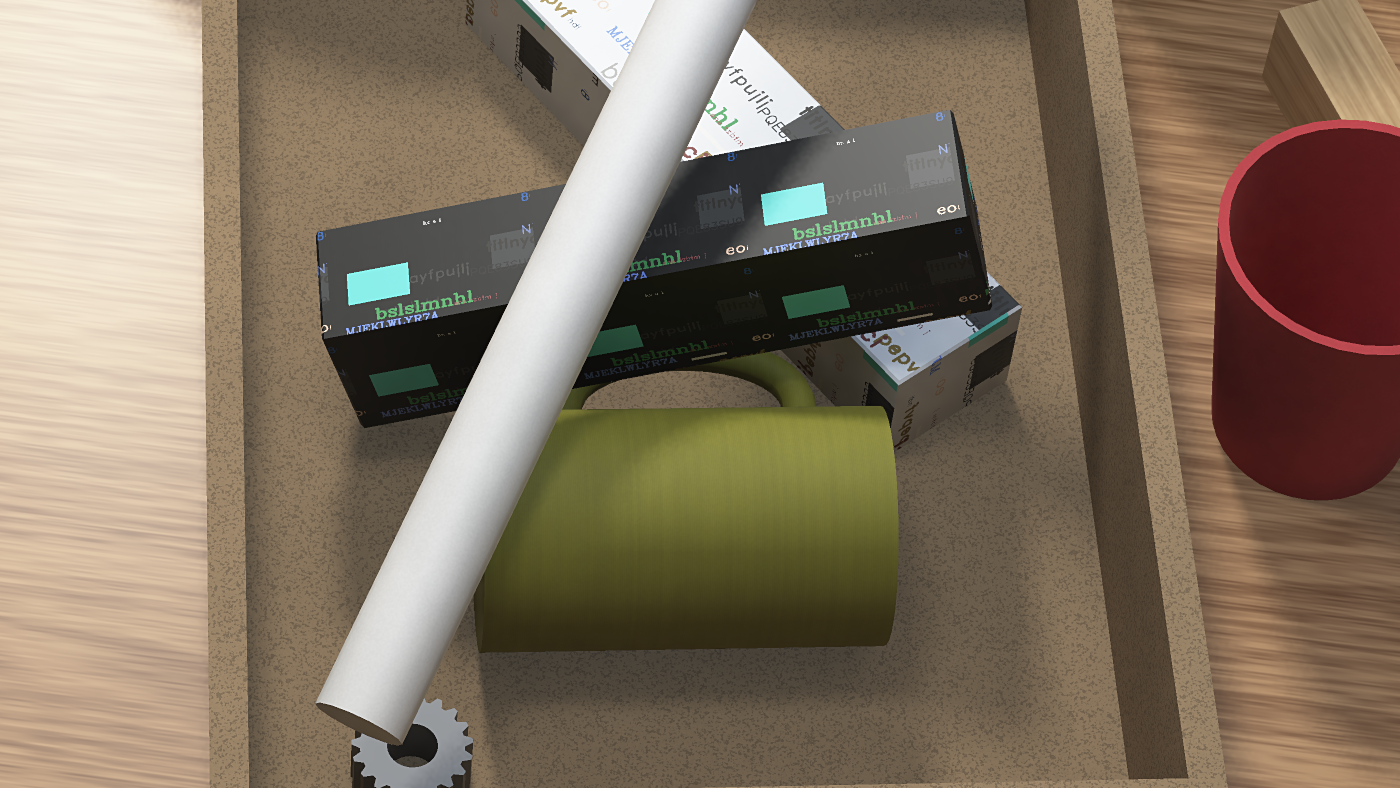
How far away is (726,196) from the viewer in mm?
1342

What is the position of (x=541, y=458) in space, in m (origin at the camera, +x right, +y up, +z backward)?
(-0.042, -0.017, -1.317)

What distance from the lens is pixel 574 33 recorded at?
143.9cm

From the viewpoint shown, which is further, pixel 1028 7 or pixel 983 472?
pixel 1028 7

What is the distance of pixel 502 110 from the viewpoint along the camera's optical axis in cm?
146.8

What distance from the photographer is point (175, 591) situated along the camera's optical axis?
1.36 metres

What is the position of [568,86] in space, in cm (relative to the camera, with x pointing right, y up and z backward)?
(-3.9, 9.0, -145.0)

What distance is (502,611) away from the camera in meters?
1.32

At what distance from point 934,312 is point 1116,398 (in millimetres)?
56

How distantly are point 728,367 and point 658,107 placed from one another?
102 millimetres

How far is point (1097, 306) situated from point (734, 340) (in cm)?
10.7

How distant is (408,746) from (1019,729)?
0.17 meters

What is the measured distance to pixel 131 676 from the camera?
4.424 feet

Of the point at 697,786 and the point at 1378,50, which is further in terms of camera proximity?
the point at 1378,50

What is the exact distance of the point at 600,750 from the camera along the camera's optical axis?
4.404 ft

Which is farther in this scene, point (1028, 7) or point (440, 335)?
point (1028, 7)

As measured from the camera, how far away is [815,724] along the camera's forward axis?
1352 millimetres
